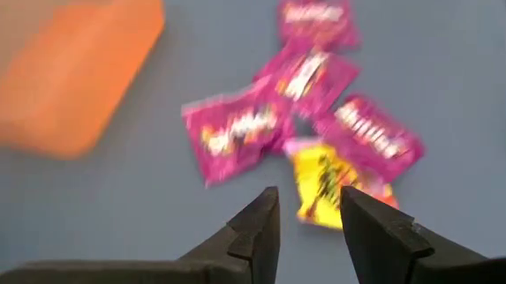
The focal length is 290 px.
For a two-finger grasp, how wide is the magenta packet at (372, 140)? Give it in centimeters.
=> 7.3 cm.
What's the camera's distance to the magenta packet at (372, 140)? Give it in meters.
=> 0.225 m.
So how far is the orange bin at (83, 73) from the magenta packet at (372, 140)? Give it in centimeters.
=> 20.9 cm.
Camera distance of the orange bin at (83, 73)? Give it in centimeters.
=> 18.5 cm.
